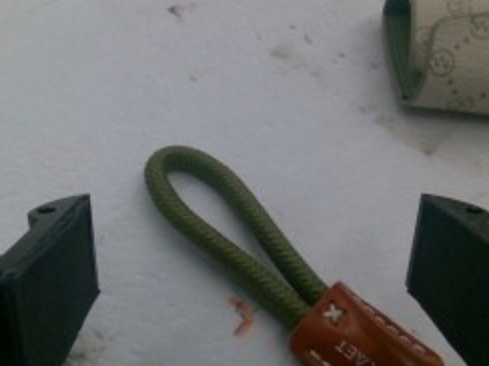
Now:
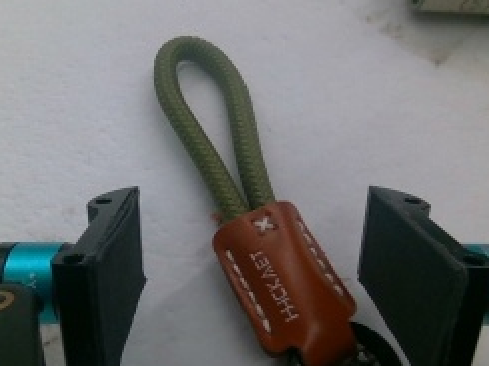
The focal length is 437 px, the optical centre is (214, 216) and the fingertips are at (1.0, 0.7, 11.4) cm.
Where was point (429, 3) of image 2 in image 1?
[420, 100]
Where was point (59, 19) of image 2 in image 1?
[67, 94]
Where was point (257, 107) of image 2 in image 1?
[266, 195]
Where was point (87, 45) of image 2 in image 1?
[96, 121]
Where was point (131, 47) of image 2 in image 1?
[140, 125]
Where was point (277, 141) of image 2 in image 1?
[289, 224]
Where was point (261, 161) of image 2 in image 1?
[294, 250]
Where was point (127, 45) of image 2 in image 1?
[136, 123]
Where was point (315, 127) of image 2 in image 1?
[323, 211]
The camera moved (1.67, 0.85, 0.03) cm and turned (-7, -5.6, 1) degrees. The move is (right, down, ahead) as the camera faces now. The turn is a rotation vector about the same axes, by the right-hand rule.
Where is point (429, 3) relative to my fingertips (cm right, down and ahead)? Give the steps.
Match in image 1: (420, 100)
Lens distortion: small
Without the rotation = (420, 100) rotated by (7, 5.6, -1) degrees = (483, 28)
Parallax in x = 483 − 429 = 54 px
Pixels from centre = 483 − 214 = 269 px
Depth = (focal length × move right − pixels from centre × move ahead) / parallax = (437 × 1.67 − 269 × 0.03) / 54 = (729.79 − 8.07) / 54 = 721.72 / 54 = 13.4 cm
Right of the camera = (x − centre x) × depth / focal length = (429 − 214) × 13.4 / 437 = 6.6 cm
Down from the camera = (y − centre y) × depth / focal length = (3 − 216) × 13.4 / 437 = -6.5 cm
From the fingertips = (right, down, depth) − fingertips = (6.6, -6.5, 13.4) − (1.0, 0.7, 11.4) = (5.6, -7.2, 2.0) cm
Between the fingers? no
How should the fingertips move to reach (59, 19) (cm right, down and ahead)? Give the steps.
Match in image 1: (67, 94)
Lens distortion: small
Without the rotation = (67, 94) rotated by (7, 5.6, -1) degrees = (106, 41)
Parallax in x = 106 − 59 = 47 px
Pixels from centre = 106 − 214 = -108 px
Depth = (focal length × move right − pixels from centre × move ahead) / parallax = (437 × 1.67 − (-108) × 0.03) / 47 = (729.79 − (-3.24)) / 47 = 733.03 / 47 = 15.6 cm
Right of the camera = (x − centre x) × depth / focal length = (59 − 214) × 15.6 / 437 = -5.5 cm
Down from the camera = (y − centre y) × depth / focal length = (19 − 216) × 15.6 / 437 = -7.0 cm
From the fingertips = (right, down, depth) − fingertips = (-5.5, -7.0, 15.6) − (1.0, 0.7, 11.4) = (-6.5, -7.7, 4.2) cm
Between the fingers? no
